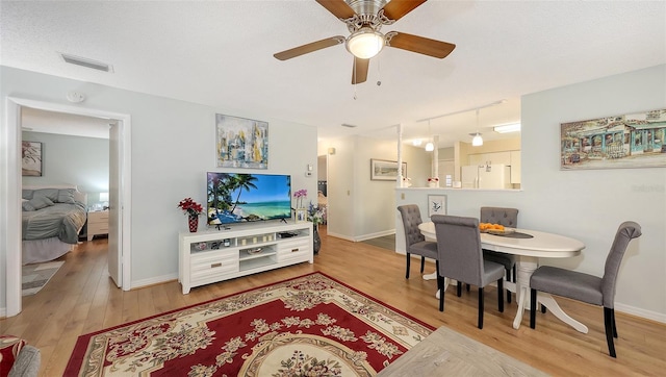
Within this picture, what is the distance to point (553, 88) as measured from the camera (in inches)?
110

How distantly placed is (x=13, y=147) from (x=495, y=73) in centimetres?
470

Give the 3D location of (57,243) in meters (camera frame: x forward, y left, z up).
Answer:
(3.88, 4.40, -0.87)

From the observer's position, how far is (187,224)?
327cm

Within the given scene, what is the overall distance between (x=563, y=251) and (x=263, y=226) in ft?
10.7

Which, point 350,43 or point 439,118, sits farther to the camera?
point 439,118

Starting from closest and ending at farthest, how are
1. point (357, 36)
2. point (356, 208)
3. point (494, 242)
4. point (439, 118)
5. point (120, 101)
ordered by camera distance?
1. point (357, 36)
2. point (494, 242)
3. point (120, 101)
4. point (439, 118)
5. point (356, 208)

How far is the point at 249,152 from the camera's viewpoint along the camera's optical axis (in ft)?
12.2

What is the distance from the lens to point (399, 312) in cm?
233

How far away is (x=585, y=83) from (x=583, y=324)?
2.42 metres

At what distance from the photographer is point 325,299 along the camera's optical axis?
2600 mm

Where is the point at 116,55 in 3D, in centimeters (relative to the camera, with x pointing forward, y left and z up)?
(211, 188, 115)

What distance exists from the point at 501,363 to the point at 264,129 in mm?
3759

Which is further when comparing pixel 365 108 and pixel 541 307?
pixel 365 108

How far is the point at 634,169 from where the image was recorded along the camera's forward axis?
7.85 feet

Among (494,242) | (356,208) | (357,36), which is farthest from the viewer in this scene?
(356,208)

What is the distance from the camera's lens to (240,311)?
2.35 meters

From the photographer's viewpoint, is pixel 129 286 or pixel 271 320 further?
pixel 129 286

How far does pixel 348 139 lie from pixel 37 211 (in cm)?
581

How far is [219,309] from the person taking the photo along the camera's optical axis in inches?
93.9

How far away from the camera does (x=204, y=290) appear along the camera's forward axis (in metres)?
2.88

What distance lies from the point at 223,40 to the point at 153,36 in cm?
51

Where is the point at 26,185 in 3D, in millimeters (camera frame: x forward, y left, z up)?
(4957, 6252, 53)
